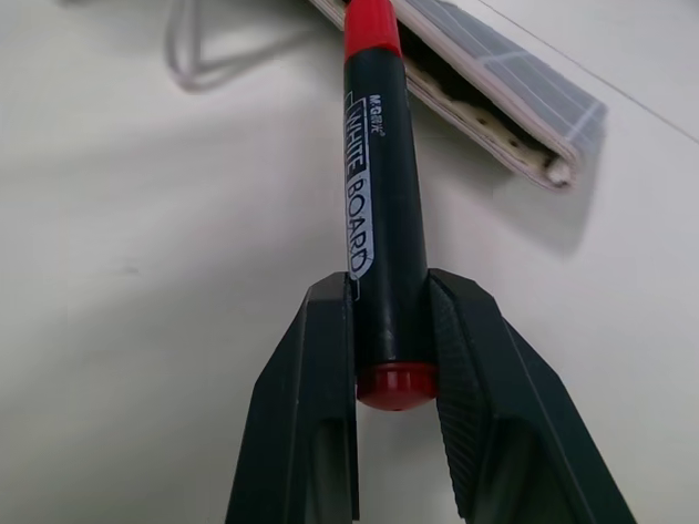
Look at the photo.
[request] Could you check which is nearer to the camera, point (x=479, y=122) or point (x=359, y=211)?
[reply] point (x=359, y=211)
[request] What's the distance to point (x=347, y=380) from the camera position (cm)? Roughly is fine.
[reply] about 6 cm
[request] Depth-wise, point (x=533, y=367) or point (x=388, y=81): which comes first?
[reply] point (x=533, y=367)
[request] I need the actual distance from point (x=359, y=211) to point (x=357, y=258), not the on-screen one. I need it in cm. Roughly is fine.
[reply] about 1 cm
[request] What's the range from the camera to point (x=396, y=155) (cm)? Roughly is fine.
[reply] about 10 cm
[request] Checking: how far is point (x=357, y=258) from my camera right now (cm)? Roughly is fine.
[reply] about 9 cm
